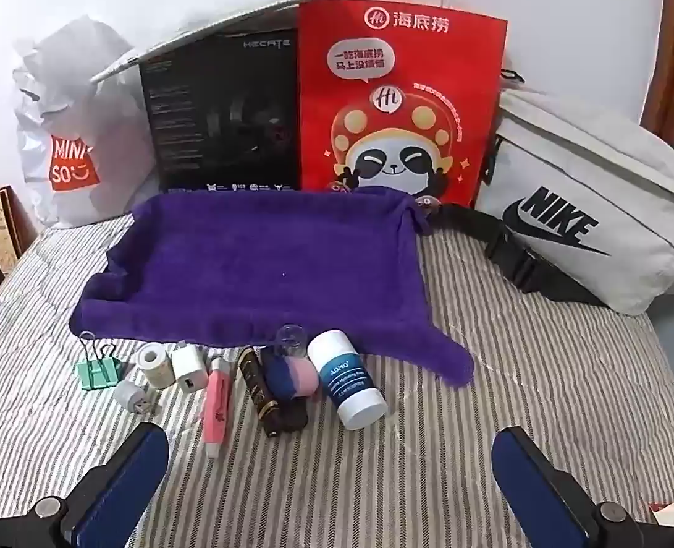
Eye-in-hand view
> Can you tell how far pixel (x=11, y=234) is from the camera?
25.3 in
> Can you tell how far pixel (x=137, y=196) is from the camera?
19.9 in
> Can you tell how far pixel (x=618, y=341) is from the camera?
13.4 in
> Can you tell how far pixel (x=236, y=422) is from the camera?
10.8 in
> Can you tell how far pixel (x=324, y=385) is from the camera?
11.0 in
